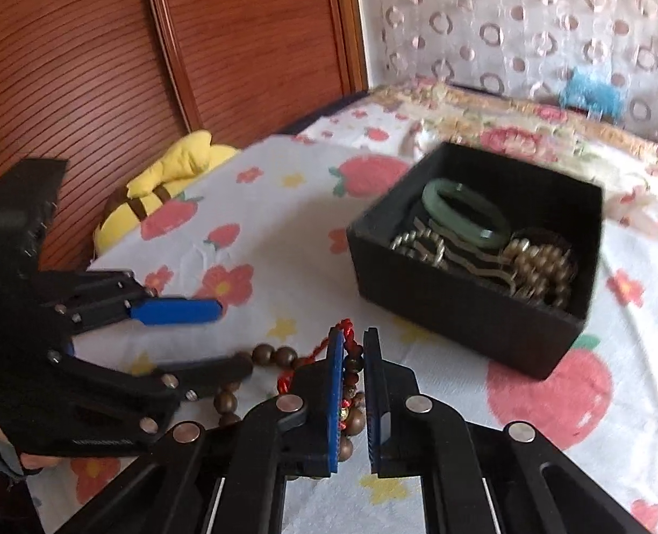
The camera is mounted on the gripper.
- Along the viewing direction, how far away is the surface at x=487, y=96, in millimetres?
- approx. 1113 millimetres
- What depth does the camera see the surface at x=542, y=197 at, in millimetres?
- approx. 195 millimetres
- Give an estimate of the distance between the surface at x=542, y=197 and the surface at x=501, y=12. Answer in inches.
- approx. 74.6 inches
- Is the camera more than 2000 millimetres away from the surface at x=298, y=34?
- no
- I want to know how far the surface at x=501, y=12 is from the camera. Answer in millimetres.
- approx. 1244 millimetres
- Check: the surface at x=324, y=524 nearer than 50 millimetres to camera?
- no
